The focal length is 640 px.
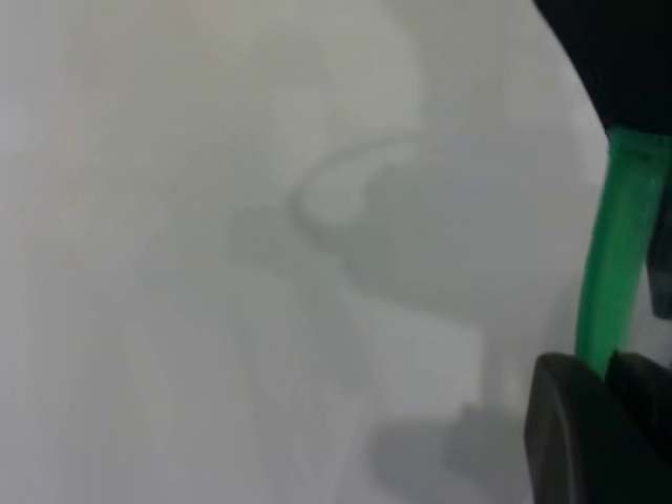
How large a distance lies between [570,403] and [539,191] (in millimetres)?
196

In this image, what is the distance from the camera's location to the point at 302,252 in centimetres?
29.7

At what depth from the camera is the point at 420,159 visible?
301 millimetres

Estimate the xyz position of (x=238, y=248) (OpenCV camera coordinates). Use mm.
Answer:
(-49, -5, 303)

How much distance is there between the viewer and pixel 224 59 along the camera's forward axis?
336mm

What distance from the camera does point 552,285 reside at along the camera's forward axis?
27.6 cm

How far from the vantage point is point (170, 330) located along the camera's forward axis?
298mm

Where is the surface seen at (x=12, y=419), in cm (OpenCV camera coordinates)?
(-15.1, 7.3, 29.5)

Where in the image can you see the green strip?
[620,264]

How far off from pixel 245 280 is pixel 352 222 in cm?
5.7

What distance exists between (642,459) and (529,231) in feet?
0.660

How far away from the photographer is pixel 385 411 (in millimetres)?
274

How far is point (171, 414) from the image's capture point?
0.288 meters

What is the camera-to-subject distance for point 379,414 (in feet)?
0.898

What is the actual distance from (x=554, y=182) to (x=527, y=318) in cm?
6.3
